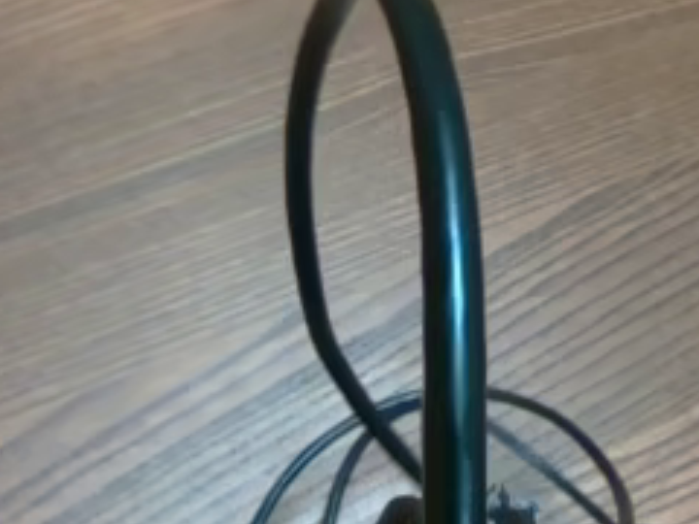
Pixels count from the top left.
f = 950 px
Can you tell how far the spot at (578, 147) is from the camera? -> About 19.6 inches from the camera.
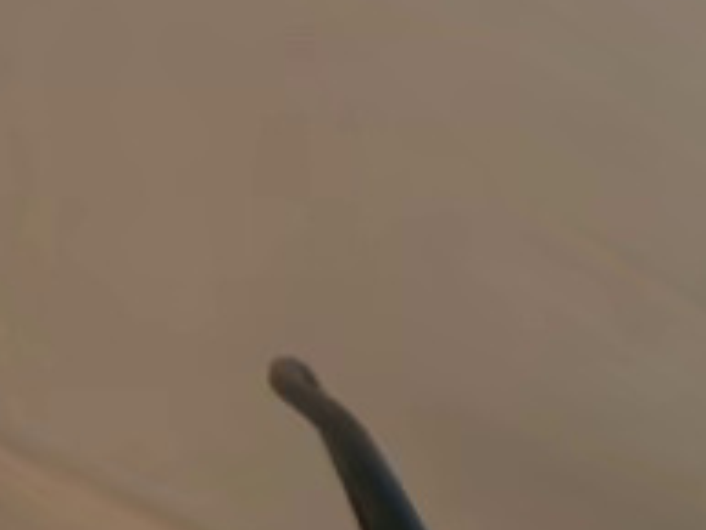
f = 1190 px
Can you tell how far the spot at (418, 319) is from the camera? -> About 25.4 inches from the camera.
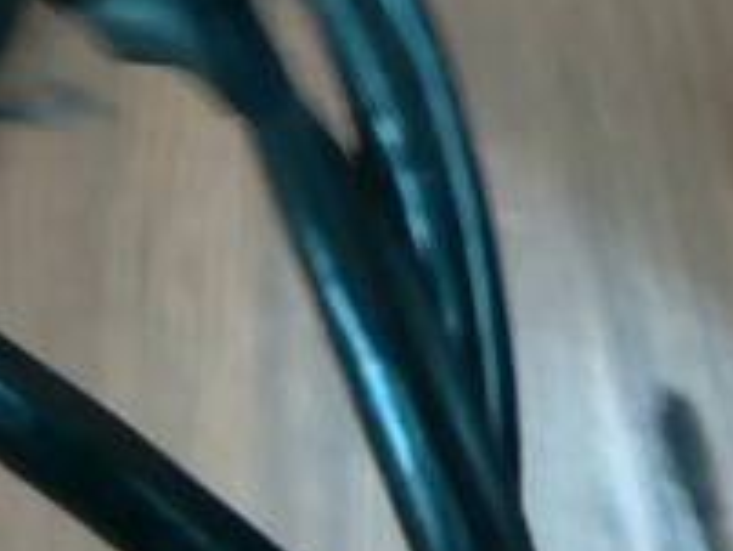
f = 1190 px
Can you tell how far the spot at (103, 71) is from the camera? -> About 17.6 inches from the camera.
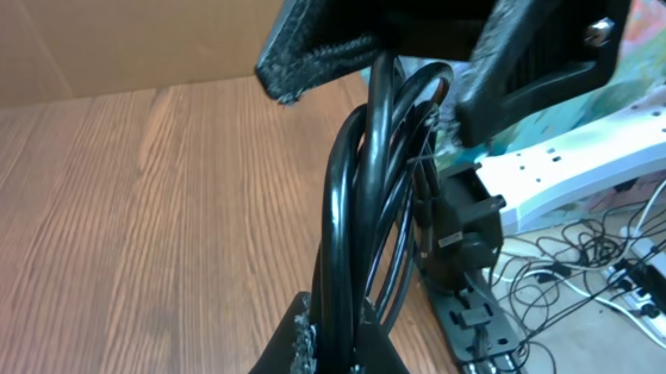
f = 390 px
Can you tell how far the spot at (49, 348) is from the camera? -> About 17.0 inches from the camera.
